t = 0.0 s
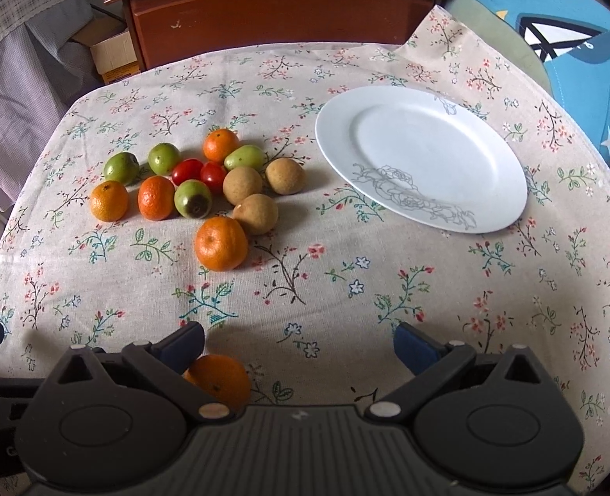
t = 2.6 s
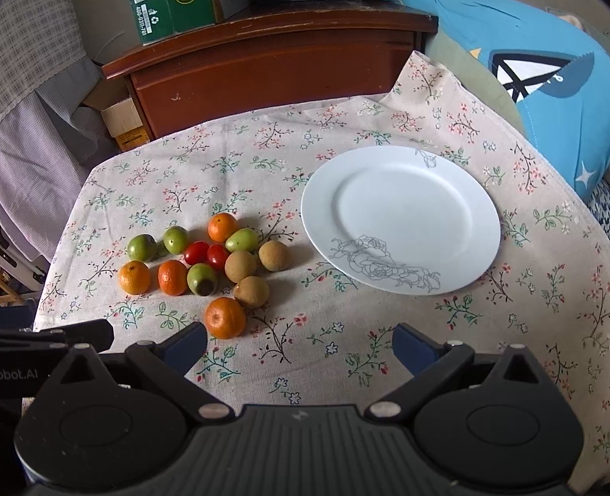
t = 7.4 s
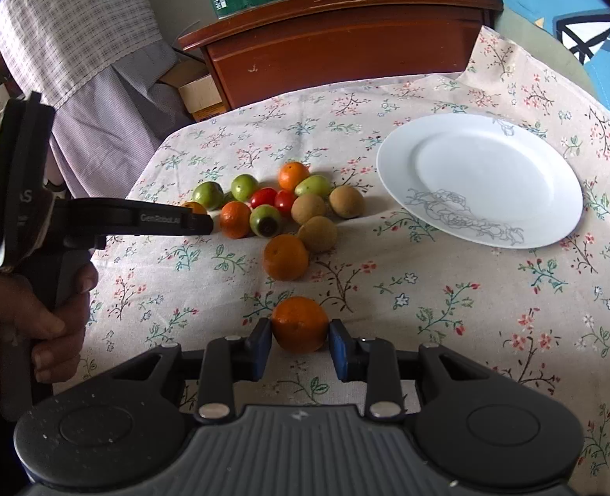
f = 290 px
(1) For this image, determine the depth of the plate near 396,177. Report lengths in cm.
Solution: 23.7
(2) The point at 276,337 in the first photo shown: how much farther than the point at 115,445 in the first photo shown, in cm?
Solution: 11.9
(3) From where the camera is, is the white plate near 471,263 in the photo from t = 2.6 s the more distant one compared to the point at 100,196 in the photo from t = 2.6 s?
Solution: No
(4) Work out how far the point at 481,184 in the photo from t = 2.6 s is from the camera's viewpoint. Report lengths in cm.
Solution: 30.2
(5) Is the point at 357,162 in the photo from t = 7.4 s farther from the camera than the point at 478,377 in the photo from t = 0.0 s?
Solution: Yes
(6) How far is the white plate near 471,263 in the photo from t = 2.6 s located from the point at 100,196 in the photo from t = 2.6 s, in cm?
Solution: 48.6
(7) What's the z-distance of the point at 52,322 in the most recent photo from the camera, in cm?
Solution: 12.3
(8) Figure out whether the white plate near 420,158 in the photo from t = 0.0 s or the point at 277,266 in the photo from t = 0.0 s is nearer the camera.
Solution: point at 277,266 in the photo from t = 0.0 s
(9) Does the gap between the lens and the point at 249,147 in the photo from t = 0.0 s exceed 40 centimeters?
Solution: No
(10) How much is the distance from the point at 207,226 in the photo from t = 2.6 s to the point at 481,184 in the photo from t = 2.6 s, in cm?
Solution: 32.5
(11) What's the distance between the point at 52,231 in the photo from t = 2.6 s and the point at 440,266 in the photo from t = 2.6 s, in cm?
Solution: 75.5
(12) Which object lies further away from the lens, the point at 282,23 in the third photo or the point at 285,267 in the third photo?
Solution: point at 282,23 in the third photo
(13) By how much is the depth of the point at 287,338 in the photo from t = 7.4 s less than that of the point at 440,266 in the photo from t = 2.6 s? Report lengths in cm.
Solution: 10.0
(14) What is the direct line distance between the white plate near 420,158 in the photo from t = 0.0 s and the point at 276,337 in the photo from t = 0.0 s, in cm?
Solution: 19.1
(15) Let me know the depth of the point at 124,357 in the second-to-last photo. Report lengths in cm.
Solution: 7.5
